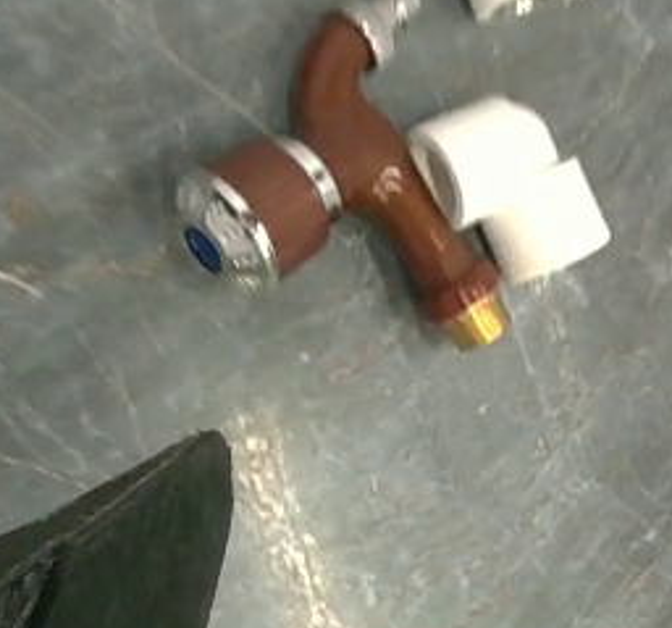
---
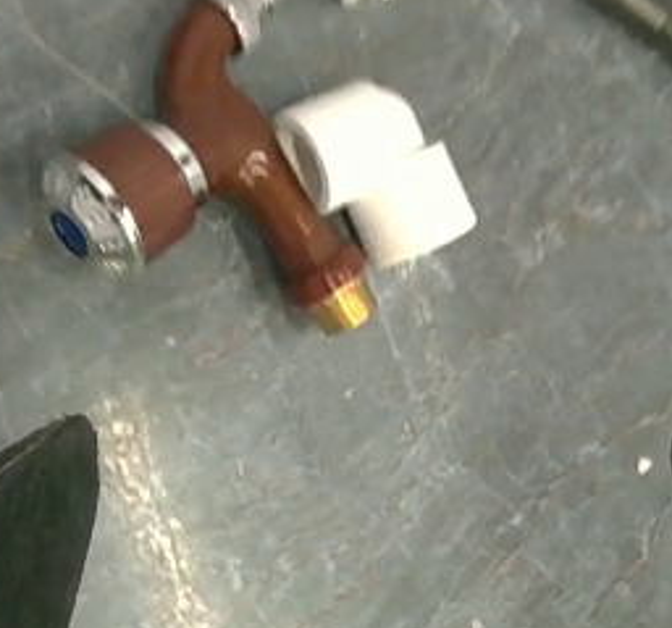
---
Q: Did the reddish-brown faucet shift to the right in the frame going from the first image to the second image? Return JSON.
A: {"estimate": "no"}
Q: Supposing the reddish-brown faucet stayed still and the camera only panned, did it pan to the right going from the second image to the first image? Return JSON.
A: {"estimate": "no"}
